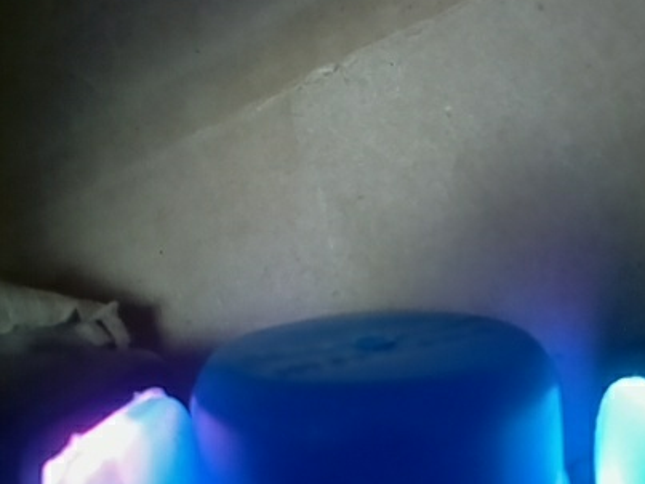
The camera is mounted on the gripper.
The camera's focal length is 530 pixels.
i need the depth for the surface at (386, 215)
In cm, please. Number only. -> 7.0
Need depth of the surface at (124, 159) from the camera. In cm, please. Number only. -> 7.7
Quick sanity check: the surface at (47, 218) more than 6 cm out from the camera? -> yes
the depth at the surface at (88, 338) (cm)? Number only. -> 7.1
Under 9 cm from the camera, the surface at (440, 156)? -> yes
